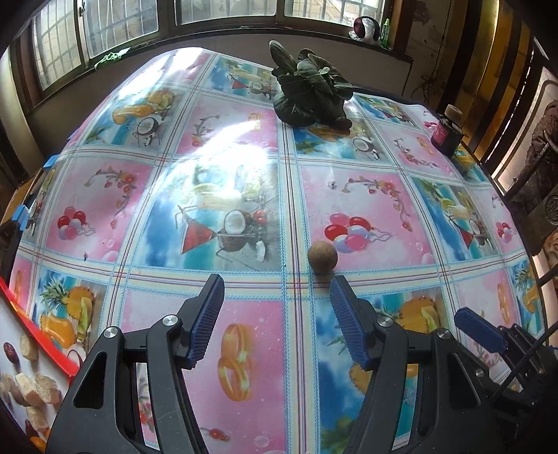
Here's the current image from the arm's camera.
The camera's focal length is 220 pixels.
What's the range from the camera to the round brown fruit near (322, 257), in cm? 15 cm
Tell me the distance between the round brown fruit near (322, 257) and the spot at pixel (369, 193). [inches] 4 in
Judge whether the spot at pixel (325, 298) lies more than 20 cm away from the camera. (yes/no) no
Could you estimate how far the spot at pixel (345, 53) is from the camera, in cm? 81 cm
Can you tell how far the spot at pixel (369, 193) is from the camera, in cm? 21 cm
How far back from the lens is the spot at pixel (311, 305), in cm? 14 cm
